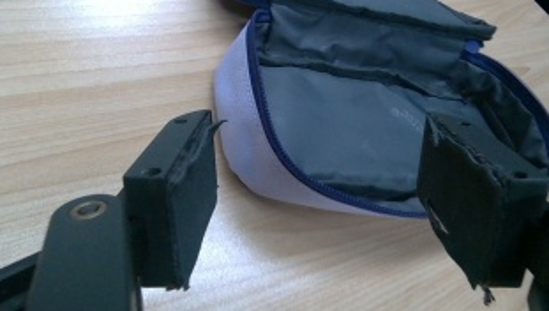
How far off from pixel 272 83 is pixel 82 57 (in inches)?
4.07

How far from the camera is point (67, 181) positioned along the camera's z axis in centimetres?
17.1

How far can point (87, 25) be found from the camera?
0.716 ft

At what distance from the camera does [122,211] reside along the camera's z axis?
0.242 ft

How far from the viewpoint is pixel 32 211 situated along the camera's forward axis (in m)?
0.161

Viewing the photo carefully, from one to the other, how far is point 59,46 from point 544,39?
0.497 meters

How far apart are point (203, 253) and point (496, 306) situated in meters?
0.168

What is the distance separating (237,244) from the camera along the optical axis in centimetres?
18.2

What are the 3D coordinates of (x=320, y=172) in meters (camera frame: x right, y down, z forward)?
(0.024, 0.009, 0.201)

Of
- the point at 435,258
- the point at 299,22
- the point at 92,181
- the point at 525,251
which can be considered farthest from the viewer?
the point at 299,22

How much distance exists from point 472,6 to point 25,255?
45.5cm

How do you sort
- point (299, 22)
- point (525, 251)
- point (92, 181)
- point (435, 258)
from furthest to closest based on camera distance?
point (299, 22) > point (435, 258) > point (92, 181) > point (525, 251)

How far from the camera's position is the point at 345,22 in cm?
25.4

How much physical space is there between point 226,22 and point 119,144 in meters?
0.118

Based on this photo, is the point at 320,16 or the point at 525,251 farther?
the point at 320,16

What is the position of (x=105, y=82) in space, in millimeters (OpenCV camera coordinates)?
(-88, -38, 203)

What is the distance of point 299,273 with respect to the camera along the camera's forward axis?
0.605 ft

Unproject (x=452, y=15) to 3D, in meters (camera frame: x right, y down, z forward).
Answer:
(0.145, -0.114, 0.300)

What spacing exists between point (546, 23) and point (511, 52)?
5.42 inches

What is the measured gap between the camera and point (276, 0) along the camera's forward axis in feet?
0.780

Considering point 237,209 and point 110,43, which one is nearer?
point 237,209

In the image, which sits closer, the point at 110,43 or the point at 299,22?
the point at 110,43

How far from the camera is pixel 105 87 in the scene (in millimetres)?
202
